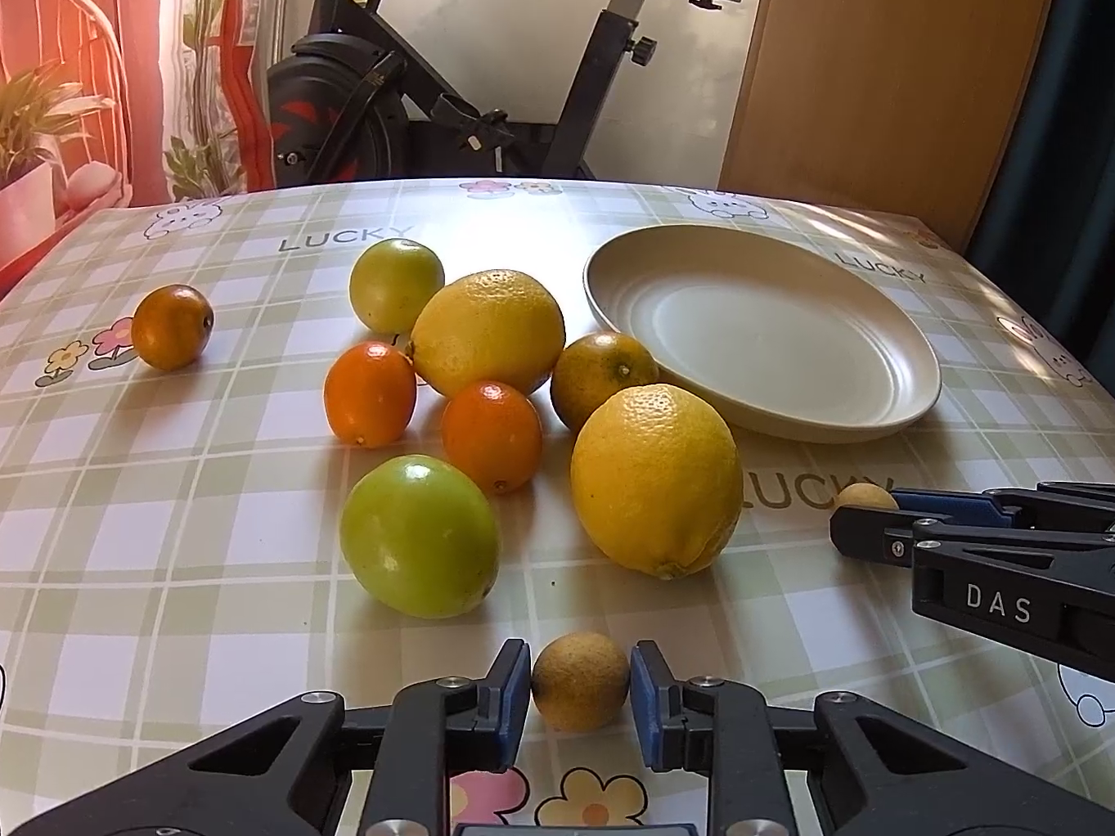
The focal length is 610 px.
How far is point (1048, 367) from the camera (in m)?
0.36
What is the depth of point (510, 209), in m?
0.40
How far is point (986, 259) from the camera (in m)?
0.55
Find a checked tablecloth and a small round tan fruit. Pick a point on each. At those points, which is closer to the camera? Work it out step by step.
Checked tablecloth: at (140, 532), depth: about 18.7 cm
Small round tan fruit: at (579, 680), depth: about 13.9 cm
Compare the depths: 13.9 < 18.7
Closer to the camera: small round tan fruit
